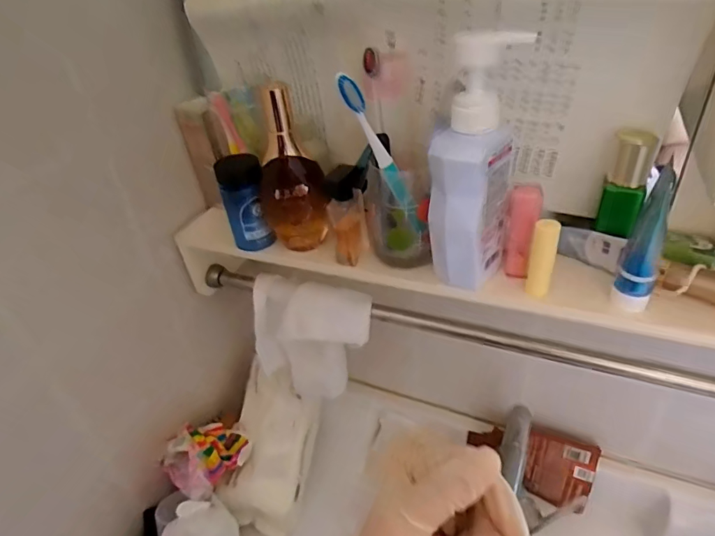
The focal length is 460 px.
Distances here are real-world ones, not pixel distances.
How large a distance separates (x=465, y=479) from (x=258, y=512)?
0.458 m

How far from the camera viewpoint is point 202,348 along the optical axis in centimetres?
68.0

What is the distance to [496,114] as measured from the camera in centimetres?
34.5

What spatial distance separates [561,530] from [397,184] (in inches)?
20.82

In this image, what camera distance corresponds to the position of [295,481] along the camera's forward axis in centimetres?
60.8

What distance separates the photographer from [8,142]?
0.252m

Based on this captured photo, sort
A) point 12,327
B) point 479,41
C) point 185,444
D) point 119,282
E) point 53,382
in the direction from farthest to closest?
point 185,444 > point 119,282 > point 53,382 > point 12,327 > point 479,41

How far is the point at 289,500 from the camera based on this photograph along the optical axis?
599mm

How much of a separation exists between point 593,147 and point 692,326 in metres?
0.168

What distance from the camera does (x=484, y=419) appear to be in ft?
2.209

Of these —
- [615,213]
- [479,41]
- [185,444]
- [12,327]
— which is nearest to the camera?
[479,41]

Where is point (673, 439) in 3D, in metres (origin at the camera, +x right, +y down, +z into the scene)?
(0.381, 0.206, 0.550)

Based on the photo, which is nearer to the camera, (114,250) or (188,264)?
(114,250)

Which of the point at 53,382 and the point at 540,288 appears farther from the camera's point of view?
the point at 53,382

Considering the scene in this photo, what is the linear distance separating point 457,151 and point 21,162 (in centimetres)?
28.5

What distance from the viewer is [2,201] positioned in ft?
0.854

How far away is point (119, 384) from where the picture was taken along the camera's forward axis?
0.562 metres

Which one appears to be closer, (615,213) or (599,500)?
(615,213)

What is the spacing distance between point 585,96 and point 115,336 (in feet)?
1.755

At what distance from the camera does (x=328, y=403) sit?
0.707 meters

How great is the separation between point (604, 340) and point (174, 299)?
52.7 cm

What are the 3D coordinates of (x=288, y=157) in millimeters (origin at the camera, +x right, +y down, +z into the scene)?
(-67, -106, 439)

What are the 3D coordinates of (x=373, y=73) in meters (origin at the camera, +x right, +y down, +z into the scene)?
(0.013, -0.165, 0.388)
